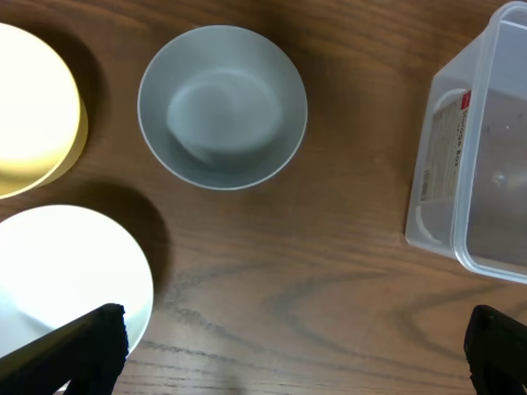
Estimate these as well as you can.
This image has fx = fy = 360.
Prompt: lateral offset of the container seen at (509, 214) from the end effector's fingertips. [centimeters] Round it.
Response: 21 to the right

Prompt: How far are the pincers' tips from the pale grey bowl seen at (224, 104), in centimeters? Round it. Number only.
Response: 24

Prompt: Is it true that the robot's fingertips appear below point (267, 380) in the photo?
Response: no

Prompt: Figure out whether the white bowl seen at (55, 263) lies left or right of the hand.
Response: left

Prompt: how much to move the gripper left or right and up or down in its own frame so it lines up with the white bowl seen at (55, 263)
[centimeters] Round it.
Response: 18 to the left / 9 down

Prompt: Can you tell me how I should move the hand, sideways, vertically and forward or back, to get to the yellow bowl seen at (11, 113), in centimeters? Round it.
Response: 22 to the left / 1 up / 20 forward

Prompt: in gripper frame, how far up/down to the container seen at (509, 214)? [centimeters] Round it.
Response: 9 down

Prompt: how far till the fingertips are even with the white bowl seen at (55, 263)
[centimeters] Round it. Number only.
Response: 15

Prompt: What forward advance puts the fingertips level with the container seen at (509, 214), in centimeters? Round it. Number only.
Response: 22

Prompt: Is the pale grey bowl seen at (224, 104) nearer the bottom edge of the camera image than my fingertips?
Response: no

